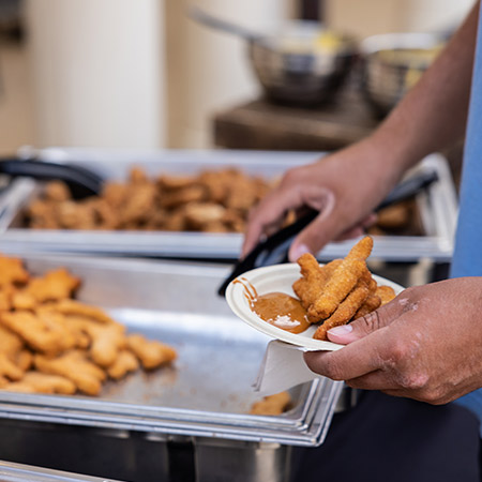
The black tongs @ (290, 231): how long, in mm?
~239 millimetres.
The white paper plate @ (280, 284): how long, in mm?
~146 millimetres.
The breaded nugget @ (74, 370): how long, in mm?
~73 millimetres.
What would you say the width of the breaded nugget @ (74, 370) is, in mm?
~30 millimetres.
Please tell me whether the white paper plate @ (280, 284) or the breaded nugget @ (74, 370) is farther from the camera.
The breaded nugget.
Estimate, in the real 3D scene, the distance from the white paper plate @ (280, 284) to the breaded nugget @ (74, 370). (Unit: mm)
~283 millimetres.
